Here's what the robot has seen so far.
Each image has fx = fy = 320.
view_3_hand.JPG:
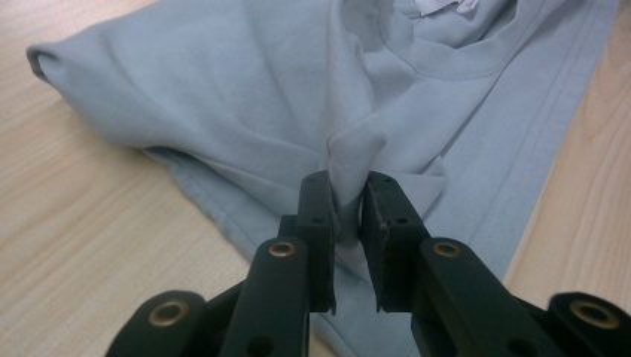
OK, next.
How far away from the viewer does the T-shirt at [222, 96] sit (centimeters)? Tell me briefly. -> Maybe 14.6 cm.
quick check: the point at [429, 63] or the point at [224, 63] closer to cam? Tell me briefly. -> I'd say the point at [224, 63].
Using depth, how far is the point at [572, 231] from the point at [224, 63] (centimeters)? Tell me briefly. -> It's about 18.5 cm.
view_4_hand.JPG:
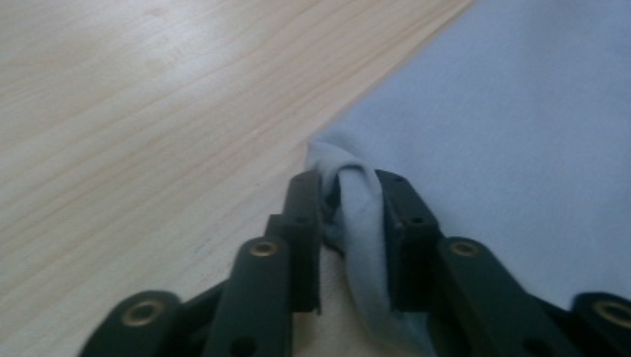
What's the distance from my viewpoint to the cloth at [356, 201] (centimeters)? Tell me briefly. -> It's 8.3 cm away.
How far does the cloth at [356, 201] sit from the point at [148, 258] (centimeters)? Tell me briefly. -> Straight line: 7.1 cm.
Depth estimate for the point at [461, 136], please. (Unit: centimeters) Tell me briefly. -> It's roughly 11.9 cm from the lens.
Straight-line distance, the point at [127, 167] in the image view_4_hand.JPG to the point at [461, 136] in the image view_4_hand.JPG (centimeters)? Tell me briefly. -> Somewhere around 12.4 cm.
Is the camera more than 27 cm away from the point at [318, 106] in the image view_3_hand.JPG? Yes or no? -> No
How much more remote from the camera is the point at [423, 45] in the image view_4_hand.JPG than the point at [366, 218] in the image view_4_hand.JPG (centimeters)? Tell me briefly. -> It's 8.2 cm deeper.
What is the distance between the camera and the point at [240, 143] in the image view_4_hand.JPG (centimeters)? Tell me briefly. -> 12.7 cm, roughly.
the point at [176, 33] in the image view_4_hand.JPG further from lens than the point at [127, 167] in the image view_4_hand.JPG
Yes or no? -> Yes
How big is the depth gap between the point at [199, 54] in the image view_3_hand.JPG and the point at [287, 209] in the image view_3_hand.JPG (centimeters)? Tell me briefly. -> Depth difference is 3.5 cm.
